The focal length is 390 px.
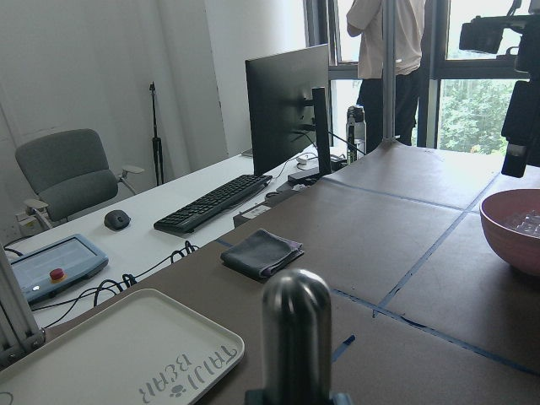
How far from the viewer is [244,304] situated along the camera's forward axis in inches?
25.76

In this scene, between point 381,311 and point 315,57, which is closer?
point 381,311

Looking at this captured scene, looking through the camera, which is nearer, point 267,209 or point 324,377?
point 324,377

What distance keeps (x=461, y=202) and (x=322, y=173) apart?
490mm

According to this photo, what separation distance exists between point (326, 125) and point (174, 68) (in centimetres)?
166.2

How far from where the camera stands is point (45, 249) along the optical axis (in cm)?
107.9

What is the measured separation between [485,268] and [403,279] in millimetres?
142

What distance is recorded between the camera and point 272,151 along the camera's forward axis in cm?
114.9

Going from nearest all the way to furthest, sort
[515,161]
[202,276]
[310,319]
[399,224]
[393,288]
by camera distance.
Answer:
1. [310,319]
2. [515,161]
3. [393,288]
4. [202,276]
5. [399,224]

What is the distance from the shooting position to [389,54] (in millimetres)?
1197

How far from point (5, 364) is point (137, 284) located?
234 mm

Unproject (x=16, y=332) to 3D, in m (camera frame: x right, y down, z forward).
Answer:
(-0.376, 0.190, 0.578)

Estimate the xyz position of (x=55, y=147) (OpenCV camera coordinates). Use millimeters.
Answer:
(-1142, -306, 2081)

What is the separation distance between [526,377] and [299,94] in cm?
95.8

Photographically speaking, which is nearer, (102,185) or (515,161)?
(515,161)

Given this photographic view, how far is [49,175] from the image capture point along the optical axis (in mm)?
2059

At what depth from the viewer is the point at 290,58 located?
114.0 centimetres

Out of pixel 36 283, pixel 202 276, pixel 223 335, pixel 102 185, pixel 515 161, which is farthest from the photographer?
pixel 102 185

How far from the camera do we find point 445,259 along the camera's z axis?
0.709 metres

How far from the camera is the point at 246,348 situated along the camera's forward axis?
0.562m

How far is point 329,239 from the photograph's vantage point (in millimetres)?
820

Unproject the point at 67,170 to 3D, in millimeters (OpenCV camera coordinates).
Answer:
(-1103, -184, 2127)

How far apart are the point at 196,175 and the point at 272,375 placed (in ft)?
4.983
